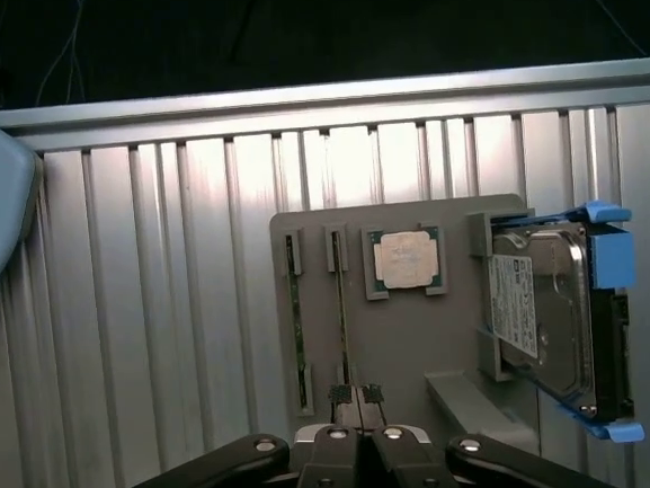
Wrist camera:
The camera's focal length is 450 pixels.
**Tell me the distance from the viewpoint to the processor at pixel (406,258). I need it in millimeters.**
346

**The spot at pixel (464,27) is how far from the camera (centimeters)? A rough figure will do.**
116

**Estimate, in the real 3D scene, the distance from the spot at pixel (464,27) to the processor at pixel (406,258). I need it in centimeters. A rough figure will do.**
104

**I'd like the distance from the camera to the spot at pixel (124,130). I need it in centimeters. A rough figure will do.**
37

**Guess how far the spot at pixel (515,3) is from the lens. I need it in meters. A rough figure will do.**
1.18

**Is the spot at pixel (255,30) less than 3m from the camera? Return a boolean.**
True

